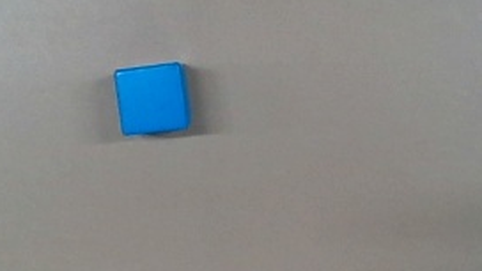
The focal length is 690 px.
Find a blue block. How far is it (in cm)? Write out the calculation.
Position in the image: (153, 92)
Opposite edges: (119, 103), (188, 94)
Apparent size = √((188 − 119)² + (103 − 94)²) = 70 px
Physical size ≈ 5.1 cm
Distance from the camera = focal length × physical size ÷ apparent size = 690 × 5.1 ÷ 70 = 50.3 cm
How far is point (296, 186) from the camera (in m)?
0.559
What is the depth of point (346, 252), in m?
0.562
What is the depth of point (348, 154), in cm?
55.6
